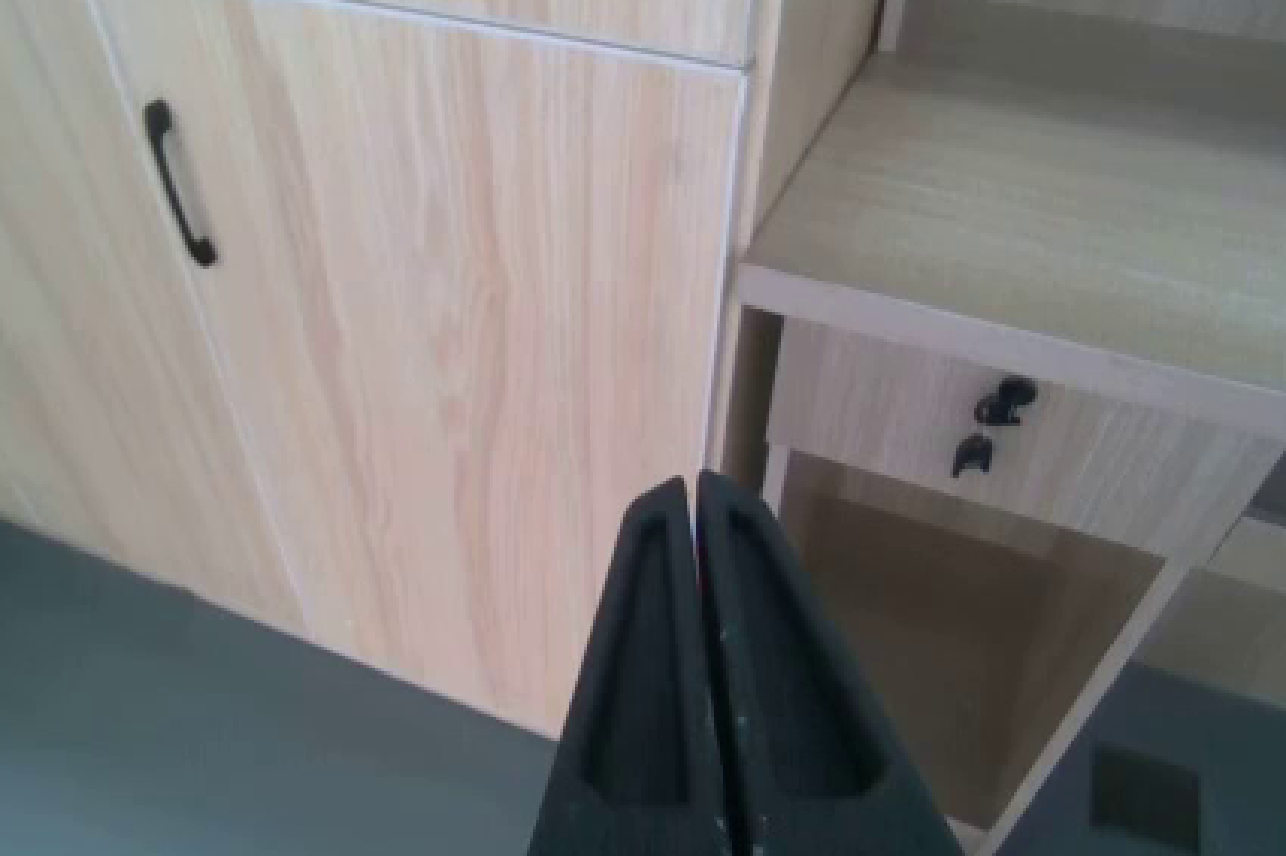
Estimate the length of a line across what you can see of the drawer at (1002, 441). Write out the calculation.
Actual size ≈ 26.5 cm
Opposite edges: (777, 382), (1245, 505)
Apparent size = √((1245 - 777)² + (505 - 382)²) = 484 px
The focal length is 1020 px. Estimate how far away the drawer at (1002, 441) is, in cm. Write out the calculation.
Distance from the camera = focal length · actual size / apparent size = 1020 · 26.5 / 484 = 55.8 cm
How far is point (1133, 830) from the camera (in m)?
1.033
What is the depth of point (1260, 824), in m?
1.041
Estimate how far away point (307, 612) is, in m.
1.027
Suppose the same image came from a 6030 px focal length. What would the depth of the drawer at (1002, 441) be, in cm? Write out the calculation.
Distance from the camera = focal length · actual size / apparent size = 6030 · 26.5 / 484 = 330.2 cm
